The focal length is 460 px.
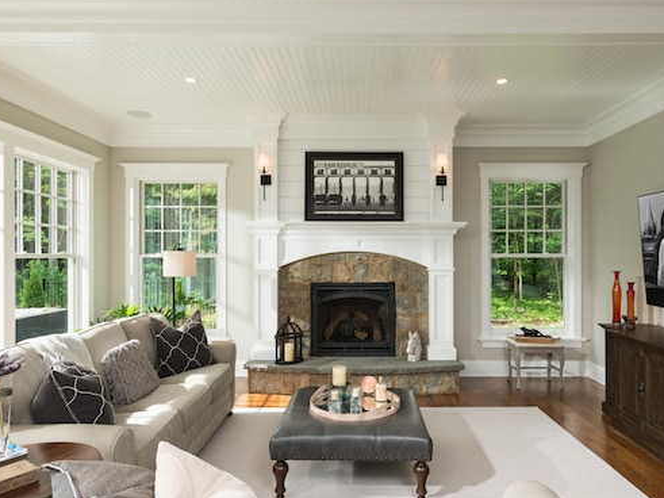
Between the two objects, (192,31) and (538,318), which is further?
(538,318)

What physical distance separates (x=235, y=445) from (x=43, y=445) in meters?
1.68

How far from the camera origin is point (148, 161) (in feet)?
18.7

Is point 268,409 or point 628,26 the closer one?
point 628,26

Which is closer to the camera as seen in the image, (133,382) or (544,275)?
(133,382)

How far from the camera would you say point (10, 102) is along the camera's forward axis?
4.14m

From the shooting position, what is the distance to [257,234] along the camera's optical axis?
525cm

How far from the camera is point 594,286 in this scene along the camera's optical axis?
529 centimetres

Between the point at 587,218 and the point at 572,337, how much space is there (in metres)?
1.43

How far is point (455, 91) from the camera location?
4.33 meters

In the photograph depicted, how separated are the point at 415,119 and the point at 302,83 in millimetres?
1543

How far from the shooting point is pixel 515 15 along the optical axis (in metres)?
2.75

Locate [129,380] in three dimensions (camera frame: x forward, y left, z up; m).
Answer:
(3.08, 1.33, -0.87)

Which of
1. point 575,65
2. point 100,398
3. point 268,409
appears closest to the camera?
point 100,398

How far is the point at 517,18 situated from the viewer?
2.75 metres

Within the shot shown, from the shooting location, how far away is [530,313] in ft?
18.0

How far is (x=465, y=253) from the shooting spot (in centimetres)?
546

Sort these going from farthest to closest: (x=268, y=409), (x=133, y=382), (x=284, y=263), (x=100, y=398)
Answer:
(x=284, y=263), (x=268, y=409), (x=133, y=382), (x=100, y=398)

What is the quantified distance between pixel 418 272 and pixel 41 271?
153 inches

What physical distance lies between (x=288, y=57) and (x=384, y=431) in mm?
2821

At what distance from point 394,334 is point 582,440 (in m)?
2.18

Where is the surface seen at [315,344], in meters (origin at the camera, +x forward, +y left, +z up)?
(5.23, 0.18, -1.09)

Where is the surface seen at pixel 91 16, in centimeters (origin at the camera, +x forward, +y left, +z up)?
(288, 144, 139)
